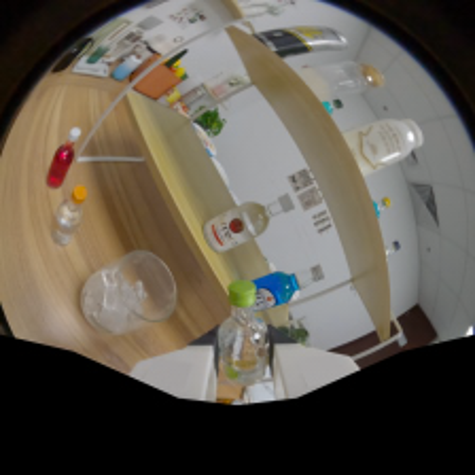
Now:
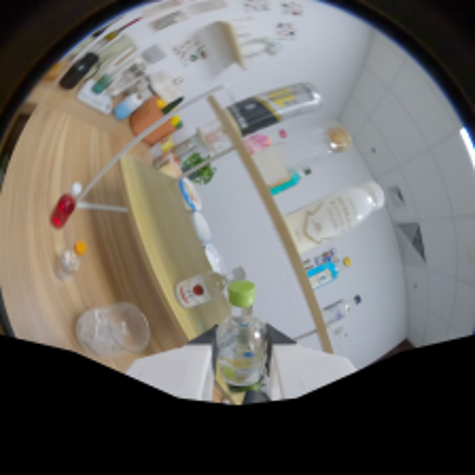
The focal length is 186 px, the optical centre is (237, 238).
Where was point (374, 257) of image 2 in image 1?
[389, 212]
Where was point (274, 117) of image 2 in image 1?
[305, 47]
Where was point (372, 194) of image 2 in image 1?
[413, 130]
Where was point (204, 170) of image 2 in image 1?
[212, 123]
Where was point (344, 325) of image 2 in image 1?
hidden
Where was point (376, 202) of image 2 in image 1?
[417, 140]
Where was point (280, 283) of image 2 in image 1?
[297, 234]
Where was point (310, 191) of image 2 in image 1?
hidden
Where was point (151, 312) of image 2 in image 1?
[172, 268]
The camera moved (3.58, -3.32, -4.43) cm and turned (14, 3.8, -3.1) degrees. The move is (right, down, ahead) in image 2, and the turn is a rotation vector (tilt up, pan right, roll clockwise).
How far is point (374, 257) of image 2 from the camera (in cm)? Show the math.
Match in image 1: (389, 212)
Lens distortion: too large to triangulate
Depth ≈ 178.8 cm
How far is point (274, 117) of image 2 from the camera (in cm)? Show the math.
Match in image 1: (305, 47)
Lens distortion: too large to triangulate
Depth ≈ 21.2 cm
